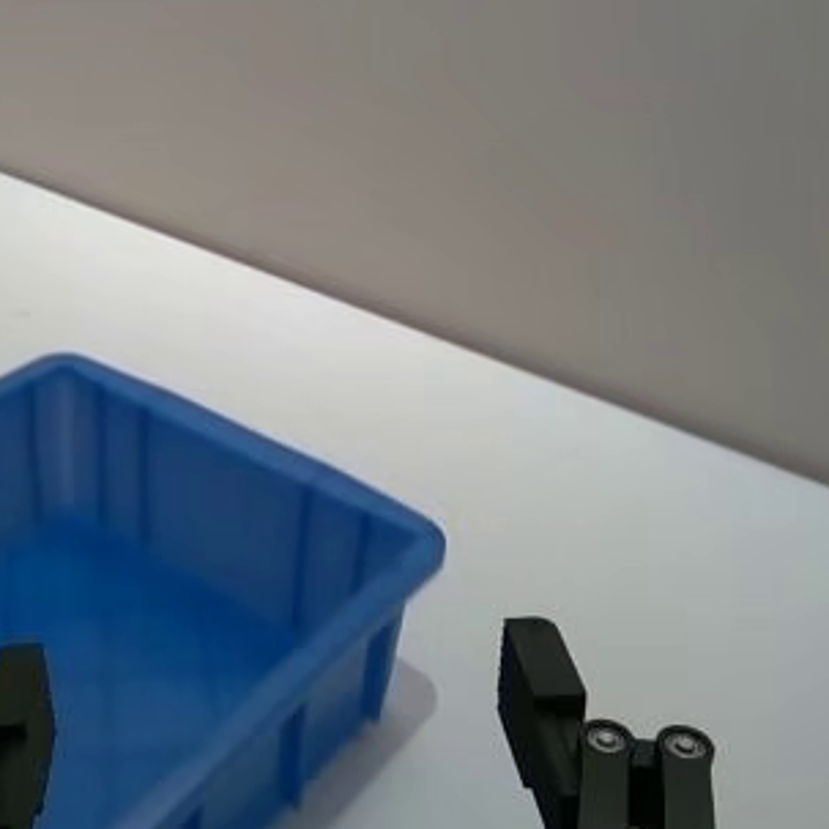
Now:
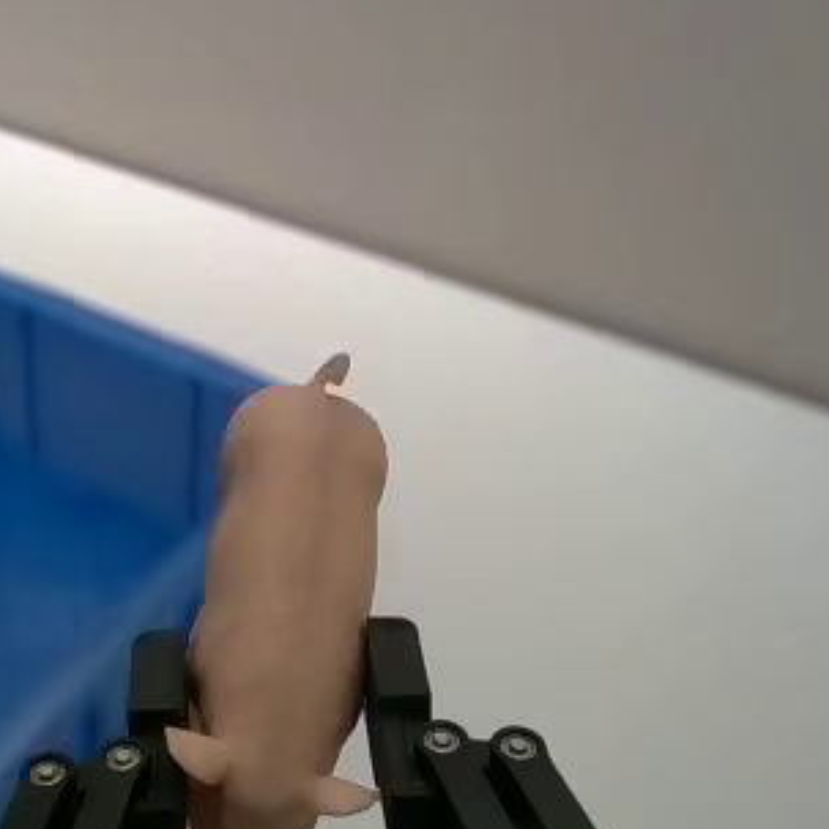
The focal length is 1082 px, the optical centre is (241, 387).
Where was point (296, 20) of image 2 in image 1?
[415, 126]
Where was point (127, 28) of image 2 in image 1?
[250, 129]
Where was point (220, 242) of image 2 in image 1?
[333, 338]
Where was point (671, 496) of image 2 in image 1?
[787, 621]
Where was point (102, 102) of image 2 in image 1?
[224, 198]
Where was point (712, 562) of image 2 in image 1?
out of view
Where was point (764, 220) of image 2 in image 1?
out of view
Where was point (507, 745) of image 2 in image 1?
on the gripper
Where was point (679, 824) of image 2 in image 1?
out of view
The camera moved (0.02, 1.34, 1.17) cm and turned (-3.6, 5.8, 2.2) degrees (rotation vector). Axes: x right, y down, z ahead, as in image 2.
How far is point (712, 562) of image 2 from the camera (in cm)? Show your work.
In image 1: out of view, so can't triangulate
Depth: about 40.1 cm
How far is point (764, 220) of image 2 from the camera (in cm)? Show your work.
In image 1: out of view, so can't triangulate
Depth: about 47.7 cm
